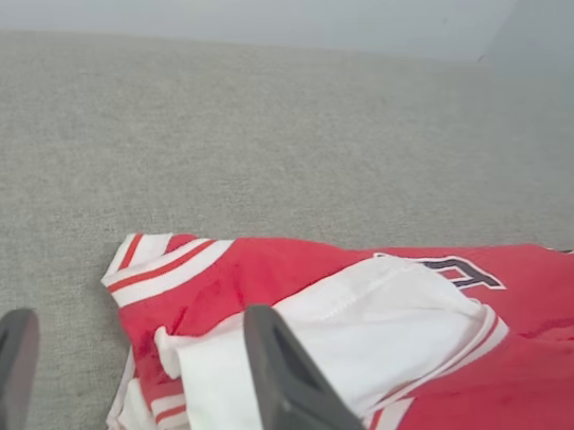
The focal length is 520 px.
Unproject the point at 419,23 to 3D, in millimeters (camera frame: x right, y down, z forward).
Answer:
(172, -259, 784)

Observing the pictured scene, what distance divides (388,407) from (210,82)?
0.254 meters

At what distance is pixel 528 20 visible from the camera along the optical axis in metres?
0.857

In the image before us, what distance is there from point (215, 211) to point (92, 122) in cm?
10.3

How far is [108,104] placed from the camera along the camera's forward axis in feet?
1.105

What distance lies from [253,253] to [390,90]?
10.16 inches

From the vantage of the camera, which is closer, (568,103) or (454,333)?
(454,333)

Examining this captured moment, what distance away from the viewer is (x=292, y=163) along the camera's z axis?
35.1 cm

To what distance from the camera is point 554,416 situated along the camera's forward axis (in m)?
0.294

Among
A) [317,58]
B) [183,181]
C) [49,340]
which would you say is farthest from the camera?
[317,58]

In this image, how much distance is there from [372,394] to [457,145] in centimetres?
26.2

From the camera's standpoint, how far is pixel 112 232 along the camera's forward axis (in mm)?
267

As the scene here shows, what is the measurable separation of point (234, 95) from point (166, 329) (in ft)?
0.708

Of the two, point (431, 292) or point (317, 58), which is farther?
point (317, 58)

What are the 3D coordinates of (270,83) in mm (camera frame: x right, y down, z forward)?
(-14, -100, 414)

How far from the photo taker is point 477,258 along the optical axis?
33.3cm

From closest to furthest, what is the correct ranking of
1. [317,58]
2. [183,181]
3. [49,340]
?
[49,340]
[183,181]
[317,58]

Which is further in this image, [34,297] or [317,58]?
[317,58]

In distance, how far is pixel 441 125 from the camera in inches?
17.60

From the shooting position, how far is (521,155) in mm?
454

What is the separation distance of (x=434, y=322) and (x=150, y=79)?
0.824ft

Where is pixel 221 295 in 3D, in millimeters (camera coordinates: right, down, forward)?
(-30, 38, 243)

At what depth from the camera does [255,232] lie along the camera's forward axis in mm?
300
